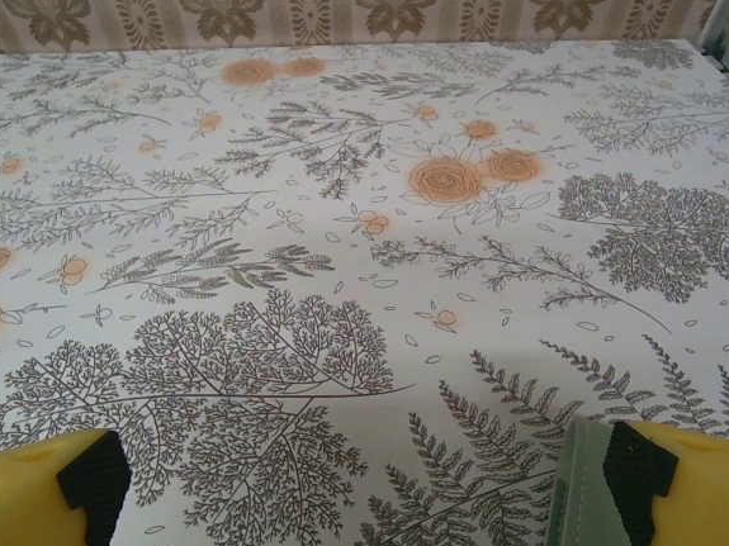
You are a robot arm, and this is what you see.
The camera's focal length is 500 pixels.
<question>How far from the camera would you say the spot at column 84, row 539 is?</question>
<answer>8.2 cm</answer>
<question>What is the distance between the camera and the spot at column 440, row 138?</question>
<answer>29.9 cm</answer>
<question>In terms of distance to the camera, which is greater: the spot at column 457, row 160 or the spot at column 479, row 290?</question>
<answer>the spot at column 457, row 160</answer>
